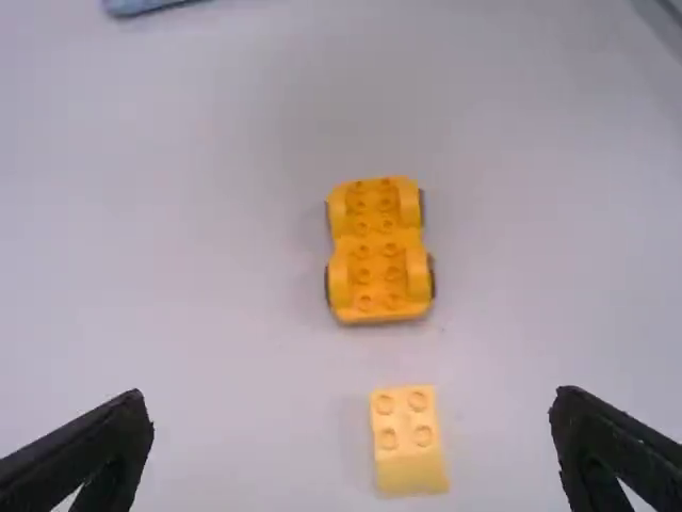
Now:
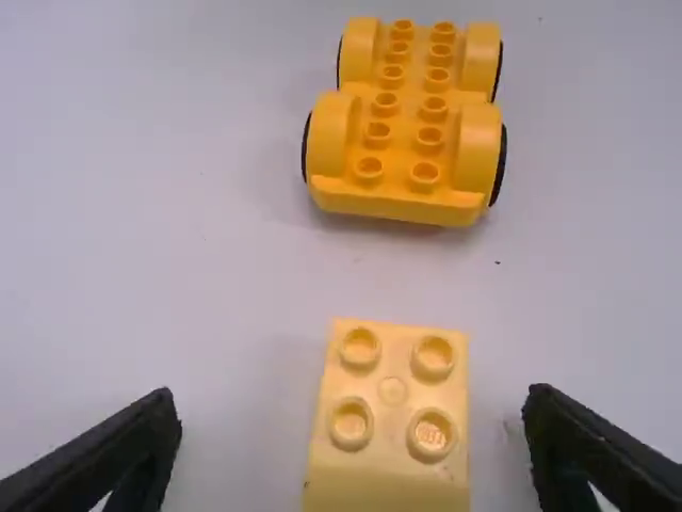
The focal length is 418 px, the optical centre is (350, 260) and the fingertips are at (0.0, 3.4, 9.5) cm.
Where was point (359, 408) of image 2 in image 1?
[390, 431]
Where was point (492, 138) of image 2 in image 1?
[423, 269]
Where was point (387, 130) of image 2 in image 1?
[368, 273]
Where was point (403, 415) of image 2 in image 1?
[409, 430]
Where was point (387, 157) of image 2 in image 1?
[372, 290]
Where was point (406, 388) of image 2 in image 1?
[408, 417]
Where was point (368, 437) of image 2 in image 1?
[397, 443]
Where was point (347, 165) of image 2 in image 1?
[354, 301]
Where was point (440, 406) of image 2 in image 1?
[424, 422]
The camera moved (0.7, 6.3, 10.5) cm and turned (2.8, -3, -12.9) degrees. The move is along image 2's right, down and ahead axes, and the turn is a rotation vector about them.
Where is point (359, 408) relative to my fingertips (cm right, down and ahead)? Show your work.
Same point in image 1: (390, 431)
Lens distortion: small
Without the rotation = (390, 431) rotated by (-2.8, 3, 12.9) degrees = (370, 463)
Disparity in y = 463 − 408 = 55 px
Pixels from centre = 463 − 260 = 203 px
Depth = (focal length × move down − pixels from centre × move ahead) ÷ disparity = (418 × 6.3 − 203 × 10.5) ÷ 55 = (2633.4 − 2131.5) ÷ 55 = 501.9 ÷ 55 = 9.1 cm
Right of the camera = (x − centre x) × depth ÷ focal length = (359 − 350) × 9.1 ÷ 418 = 0.2 cm
Down from the camera = (y − centre y) × depth ÷ focal length = (408 − 260) × 9.1 ÷ 418 = 3.2 cm
Offset = (right, down, depth) − fingertips = (0.2, 3.2, 9.1) − (0.0, 3.4, 9.5) = (0.2, -0.2, -0.4) cm
Is that point where the fingertips would close? yes
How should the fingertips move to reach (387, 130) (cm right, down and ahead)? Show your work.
Same point in image 1: (368, 273)
Lens distortion: small
Without the rotation = (368, 273) rotated by (-2.8, 3, 12.9) degrees = (384, 300)
Disparity in y = 300 − 130 = 170 px
Pixels from centre = 300 − 260 = 40 px
Depth = (focal length × move down − pixels from centre × move ahead) ÷ disparity = (418 × 6.3 − 40 × 10.5) ÷ 170 = (2633.4 − 420) ÷ 170 = 2213.4 ÷ 170 = 13.0 cm
Right of the camera = (x − centre x) × depth ÷ focal length = (387 − 350) × 13.0 ÷ 418 = 1.2 cm
Down from the camera = (y − centre y) × depth ÷ focal length = (130 − 260) × 13.0 ÷ 418 = -4.0 cm
Offset = (right, down, depth) − fingertips = (1.2, -4.0, 13.0) − (0.0, 3.4, 9.5) = (1.2, -7.4, 3.5) cm
Is that point where the fingertips would close? no
